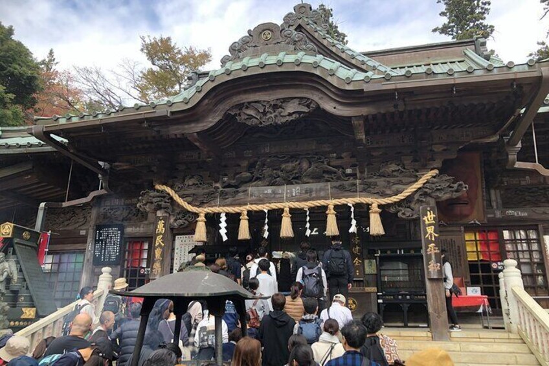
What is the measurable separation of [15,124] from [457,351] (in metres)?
19.2

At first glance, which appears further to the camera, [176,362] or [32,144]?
[32,144]

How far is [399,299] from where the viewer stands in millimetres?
9141

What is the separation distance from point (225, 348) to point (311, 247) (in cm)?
558

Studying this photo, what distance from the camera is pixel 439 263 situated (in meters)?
7.78

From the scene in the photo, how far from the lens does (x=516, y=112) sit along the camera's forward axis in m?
7.41

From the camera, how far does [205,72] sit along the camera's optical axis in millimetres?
12375

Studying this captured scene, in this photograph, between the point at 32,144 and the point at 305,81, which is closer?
the point at 305,81

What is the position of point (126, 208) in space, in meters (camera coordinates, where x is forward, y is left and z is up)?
(11.96, 4.67, -0.82)

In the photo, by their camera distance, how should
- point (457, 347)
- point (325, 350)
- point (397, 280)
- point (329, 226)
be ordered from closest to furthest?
point (325, 350) → point (457, 347) → point (329, 226) → point (397, 280)

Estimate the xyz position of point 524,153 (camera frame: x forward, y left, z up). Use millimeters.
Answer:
(9633, -6356, 740)

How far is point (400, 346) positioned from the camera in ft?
23.7

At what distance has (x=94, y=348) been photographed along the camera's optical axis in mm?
3975

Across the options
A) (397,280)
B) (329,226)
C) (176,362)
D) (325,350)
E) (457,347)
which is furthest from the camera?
(397,280)

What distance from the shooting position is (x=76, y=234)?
1233 centimetres

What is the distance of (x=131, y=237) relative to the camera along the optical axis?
1192 cm

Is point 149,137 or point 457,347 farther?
point 149,137

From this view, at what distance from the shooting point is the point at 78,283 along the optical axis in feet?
40.1

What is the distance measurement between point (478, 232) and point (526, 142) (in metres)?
2.67

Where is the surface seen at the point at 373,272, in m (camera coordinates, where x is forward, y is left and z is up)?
(10.25, -2.69, -2.41)

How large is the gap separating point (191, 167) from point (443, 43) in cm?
837

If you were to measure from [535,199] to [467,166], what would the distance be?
86.9 inches

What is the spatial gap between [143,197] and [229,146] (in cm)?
258
